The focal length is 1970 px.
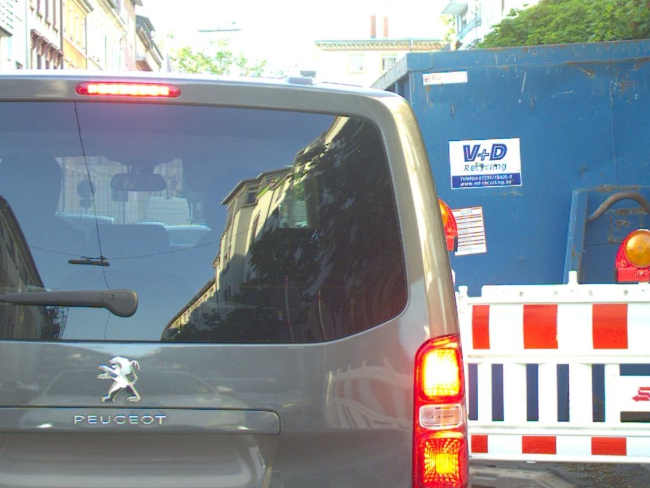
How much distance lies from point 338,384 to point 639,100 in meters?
7.87

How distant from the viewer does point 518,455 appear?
1099cm

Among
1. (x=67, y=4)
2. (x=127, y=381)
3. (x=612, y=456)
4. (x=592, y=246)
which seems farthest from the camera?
(x=67, y=4)

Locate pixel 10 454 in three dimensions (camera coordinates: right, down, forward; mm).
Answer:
(-771, 511, 4833)

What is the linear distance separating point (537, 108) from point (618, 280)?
46.7 inches

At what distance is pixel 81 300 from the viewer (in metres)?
4.79

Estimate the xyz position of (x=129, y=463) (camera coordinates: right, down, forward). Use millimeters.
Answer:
(-475, 531, 4801)

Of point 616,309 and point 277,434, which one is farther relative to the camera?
point 616,309

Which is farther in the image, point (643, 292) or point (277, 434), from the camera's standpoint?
point (643, 292)

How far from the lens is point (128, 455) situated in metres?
4.83

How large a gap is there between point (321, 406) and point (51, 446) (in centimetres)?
66

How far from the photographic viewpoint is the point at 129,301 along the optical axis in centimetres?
485

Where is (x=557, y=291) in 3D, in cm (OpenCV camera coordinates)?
(144, 29, 1211)

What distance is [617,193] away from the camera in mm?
12304

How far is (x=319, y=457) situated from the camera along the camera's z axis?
482cm

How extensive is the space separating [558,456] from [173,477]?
6.35 m

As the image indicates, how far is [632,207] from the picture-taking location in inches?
477

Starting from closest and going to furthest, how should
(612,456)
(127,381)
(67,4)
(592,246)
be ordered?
1. (127,381)
2. (612,456)
3. (592,246)
4. (67,4)

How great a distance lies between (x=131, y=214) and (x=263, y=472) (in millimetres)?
713

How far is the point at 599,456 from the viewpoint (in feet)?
35.6

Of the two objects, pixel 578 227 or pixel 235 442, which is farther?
pixel 578 227

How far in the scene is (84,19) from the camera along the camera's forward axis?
73.3 meters

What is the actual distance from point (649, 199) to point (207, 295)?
6.98m
